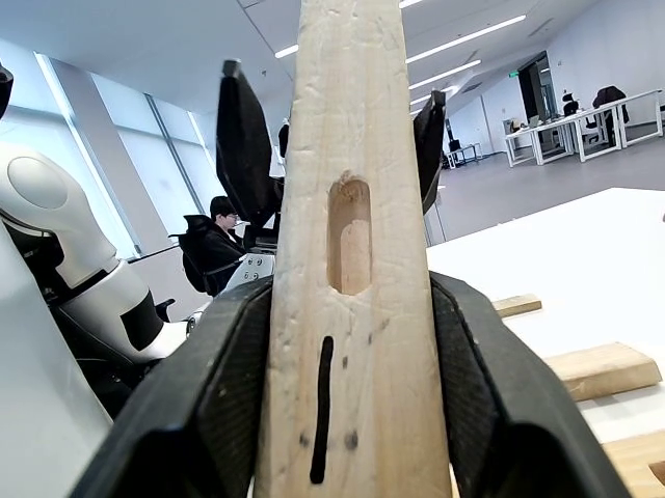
| the surface at [377, 106] depth from viewpoint | 9.6 cm |
| distance from camera to the surface at [431, 480] | 6.4 cm |
| the surface at [456, 388] vs the surface at [27, 425] closest | The surface at [456, 388] |
| camera depth of the surface at [19, 163] | 26.0 cm |
| the surface at [289, 155] depth from viewpoint | 9.4 cm |
